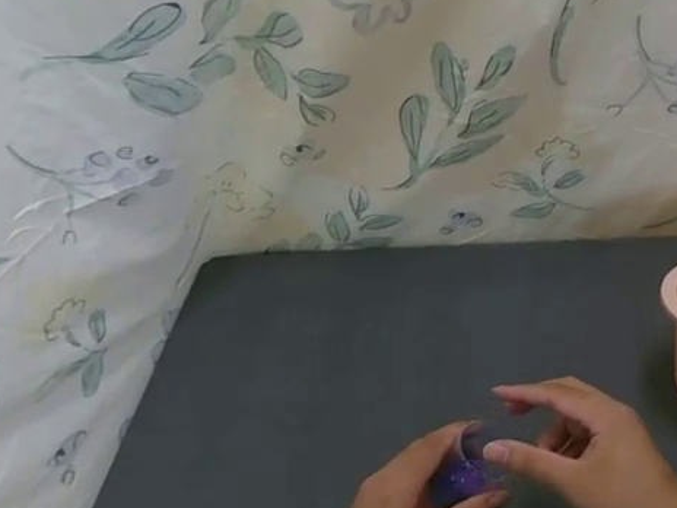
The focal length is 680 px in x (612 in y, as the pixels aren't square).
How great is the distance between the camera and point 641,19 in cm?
54.8

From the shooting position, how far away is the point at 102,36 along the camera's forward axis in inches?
22.69

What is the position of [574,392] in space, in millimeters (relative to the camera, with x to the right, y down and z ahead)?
(159, 106, 454)

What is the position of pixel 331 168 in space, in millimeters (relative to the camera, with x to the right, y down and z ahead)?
(-7, -106, 788)

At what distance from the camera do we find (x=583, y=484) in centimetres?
42.4

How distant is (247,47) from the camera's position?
66.3cm

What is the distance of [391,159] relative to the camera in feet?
2.444

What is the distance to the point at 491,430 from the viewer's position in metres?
0.512

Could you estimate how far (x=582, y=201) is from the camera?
0.761 m

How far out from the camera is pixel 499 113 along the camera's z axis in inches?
25.78

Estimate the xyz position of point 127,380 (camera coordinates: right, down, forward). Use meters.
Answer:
(-0.216, 0.147, 0.828)

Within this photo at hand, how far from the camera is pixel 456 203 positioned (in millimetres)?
805
